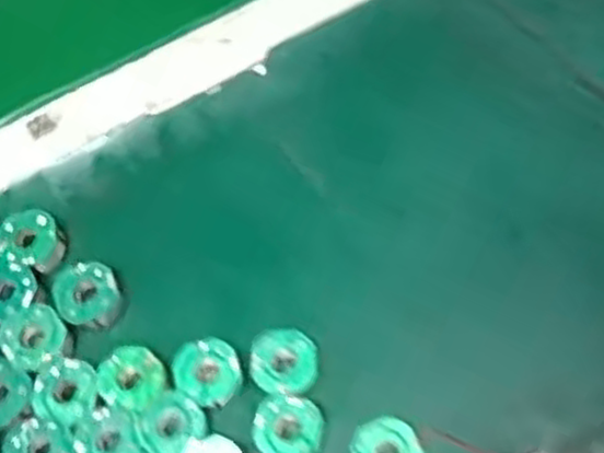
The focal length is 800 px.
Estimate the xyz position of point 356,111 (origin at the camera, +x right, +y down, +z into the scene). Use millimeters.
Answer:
(31, -66, 463)

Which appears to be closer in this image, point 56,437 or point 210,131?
point 56,437

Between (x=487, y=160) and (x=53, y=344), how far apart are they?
253 millimetres

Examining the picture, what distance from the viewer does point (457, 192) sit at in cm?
44.5

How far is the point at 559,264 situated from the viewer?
0.424 metres

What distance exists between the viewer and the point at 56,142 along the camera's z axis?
471 mm

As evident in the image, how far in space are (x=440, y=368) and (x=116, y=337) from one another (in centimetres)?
16.7

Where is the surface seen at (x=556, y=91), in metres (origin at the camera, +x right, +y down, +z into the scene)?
(0.150, -0.080, 0.469)

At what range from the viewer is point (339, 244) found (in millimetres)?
431

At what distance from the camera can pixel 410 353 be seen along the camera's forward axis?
1.323 ft

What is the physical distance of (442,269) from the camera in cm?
42.5

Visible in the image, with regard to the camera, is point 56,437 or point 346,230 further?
point 346,230

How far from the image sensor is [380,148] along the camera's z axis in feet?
1.496

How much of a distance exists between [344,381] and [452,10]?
0.240 metres

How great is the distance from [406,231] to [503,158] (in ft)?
0.242

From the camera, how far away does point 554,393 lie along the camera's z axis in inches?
15.50

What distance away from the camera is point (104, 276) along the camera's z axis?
41.5 centimetres

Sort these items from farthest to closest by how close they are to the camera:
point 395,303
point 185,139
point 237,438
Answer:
point 185,139 > point 395,303 > point 237,438

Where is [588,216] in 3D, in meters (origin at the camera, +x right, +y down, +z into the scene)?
(0.158, -0.006, 0.434)

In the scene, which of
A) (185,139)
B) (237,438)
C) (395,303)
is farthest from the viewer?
(185,139)

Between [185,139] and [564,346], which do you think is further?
[185,139]

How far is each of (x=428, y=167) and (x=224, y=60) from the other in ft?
0.456

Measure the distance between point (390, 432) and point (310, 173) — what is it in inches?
6.01
